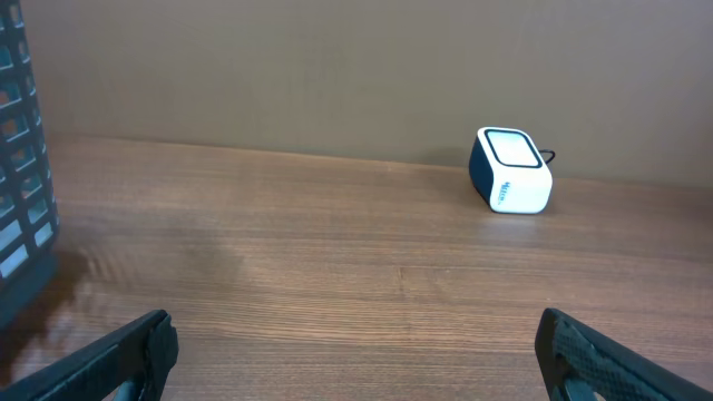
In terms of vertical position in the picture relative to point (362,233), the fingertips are further down.
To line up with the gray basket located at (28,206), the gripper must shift left.
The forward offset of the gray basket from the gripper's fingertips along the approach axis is 18 cm.
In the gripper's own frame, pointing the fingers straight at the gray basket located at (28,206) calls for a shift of 25 cm left and 5 cm down.
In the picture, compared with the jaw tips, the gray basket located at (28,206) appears higher.
